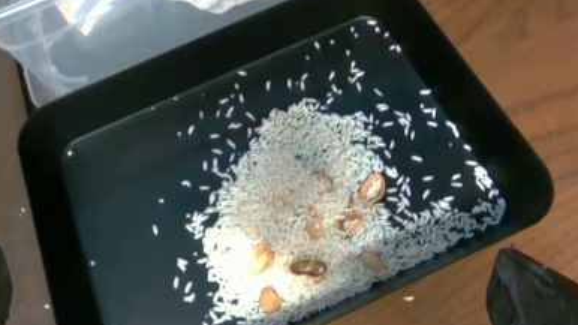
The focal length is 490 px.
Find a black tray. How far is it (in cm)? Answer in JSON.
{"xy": [113, 153], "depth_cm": 32.9}
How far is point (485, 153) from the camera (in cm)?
29.0
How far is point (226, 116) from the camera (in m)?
0.33
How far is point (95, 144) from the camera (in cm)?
33.3
